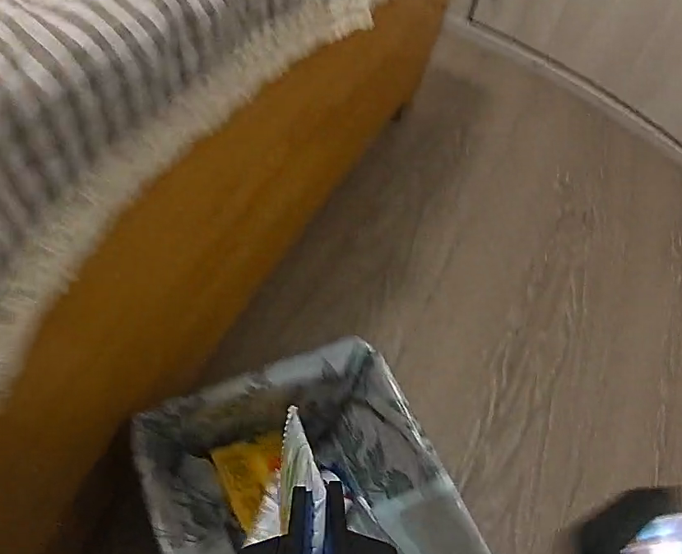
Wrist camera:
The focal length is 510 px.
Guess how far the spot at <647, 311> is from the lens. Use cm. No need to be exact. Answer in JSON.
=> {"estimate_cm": 74}
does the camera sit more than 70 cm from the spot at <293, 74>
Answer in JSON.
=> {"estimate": false}
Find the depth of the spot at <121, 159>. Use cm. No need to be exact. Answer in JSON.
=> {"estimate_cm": 21}
